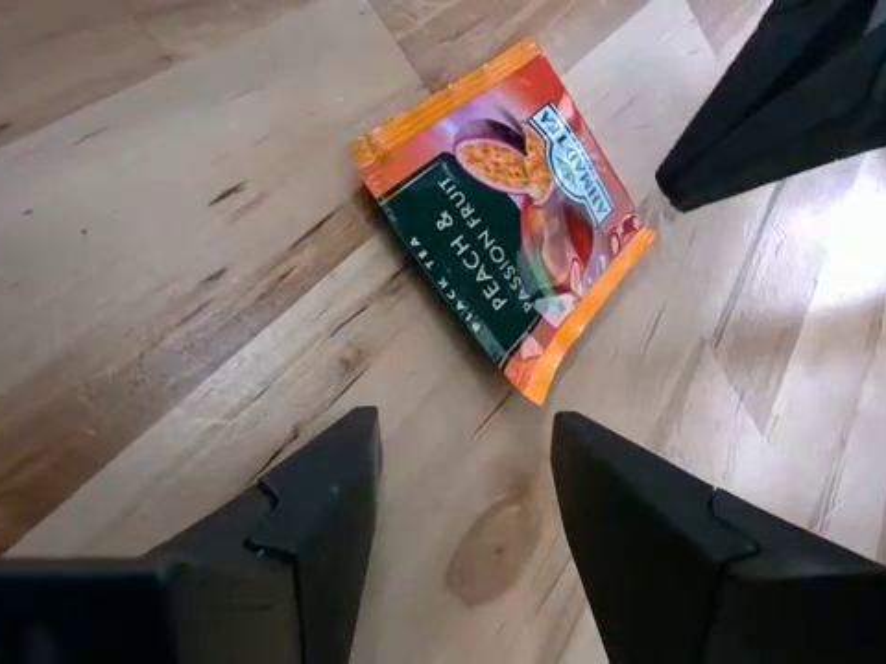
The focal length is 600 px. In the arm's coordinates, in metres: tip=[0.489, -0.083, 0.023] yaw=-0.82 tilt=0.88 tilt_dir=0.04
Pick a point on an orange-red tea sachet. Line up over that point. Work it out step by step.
Orange-red tea sachet: pixel (508, 200)
Where the gripper would land: (431, 447)
Gap right in the image: about 0.014 m
Gap up in the image: about 0.055 m
Image right, in the arm's axes = (cos(yaw), sin(yaw)) = (cos(-0.82), sin(-0.82)) = (0.682, -0.731)
Image up, in the arm's axes = (-sin(yaw), cos(yaw)) = (0.731, 0.682)
Move = gap right * image right + gap up * image up = 0.014 * (0.682, -0.731) + 0.055 * (0.731, 0.682) = (0.050, 0.027) m
Target = tip + move = (0.489, -0.083) + (0.050, 0.027) = (0.539, -0.056) m
Distance to move = sqrt(0.050^2 + 0.027^2) = 0.057 m
Lined up already (within 0.02 m)? 0.057 >= 0.02, so no
